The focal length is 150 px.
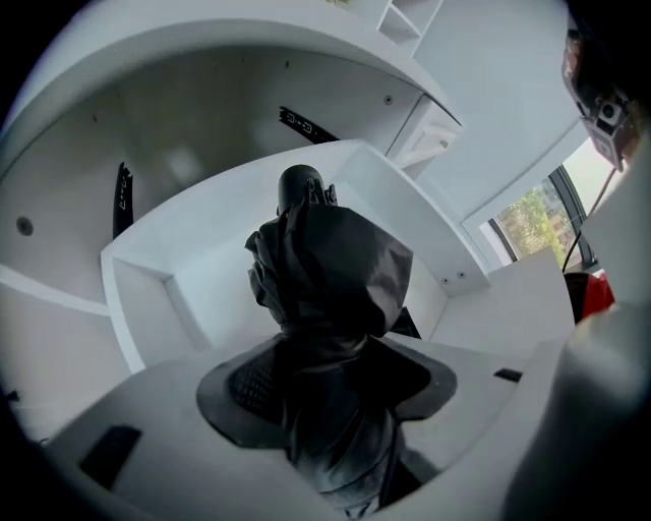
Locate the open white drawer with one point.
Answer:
(153,296)

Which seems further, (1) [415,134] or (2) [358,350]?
(1) [415,134]

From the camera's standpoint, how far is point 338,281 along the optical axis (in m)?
0.079

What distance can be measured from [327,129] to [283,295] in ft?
0.933

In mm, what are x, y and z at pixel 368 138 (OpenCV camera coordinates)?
(67, -192, 199)

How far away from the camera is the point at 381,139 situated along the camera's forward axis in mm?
192

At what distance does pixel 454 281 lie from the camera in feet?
0.758

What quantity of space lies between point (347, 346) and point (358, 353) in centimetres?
1.0

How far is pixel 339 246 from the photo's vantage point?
80 millimetres

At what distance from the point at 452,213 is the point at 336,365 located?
1307mm

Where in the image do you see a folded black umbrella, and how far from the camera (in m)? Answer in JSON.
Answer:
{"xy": [329, 272], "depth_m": 0.079}

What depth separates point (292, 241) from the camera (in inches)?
3.34

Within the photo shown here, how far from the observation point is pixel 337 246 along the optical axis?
3.16 inches

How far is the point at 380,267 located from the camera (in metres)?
0.082

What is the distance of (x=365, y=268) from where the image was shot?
79 mm

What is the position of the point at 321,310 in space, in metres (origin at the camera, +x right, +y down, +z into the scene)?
(-0.002, 0.029, 0.085)

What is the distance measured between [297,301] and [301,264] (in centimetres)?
2.4
